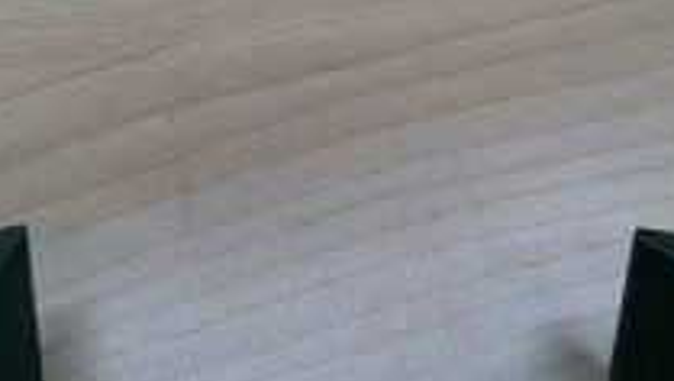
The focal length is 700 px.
### How far is the spot at pixel (524, 11) from where the picture was taken (inches)? Number only.
5.5

### Checking: how far is the spot at pixel (430, 69) from my camera right now (inches)? Number only.
5.1

### What is the direct line distance between the spot at pixel (430, 69) and the spot at pixel (553, 8) (inches)? Number only.
1.2

### How much is the distance from the spot at pixel (485, 347) to the spot at pixel (662, 75) (inches)? Number only.
2.5

### Find the distance between the spot at pixel (317, 269) and the spot at pixel (269, 153). (Unit: inches) Number only.
0.9

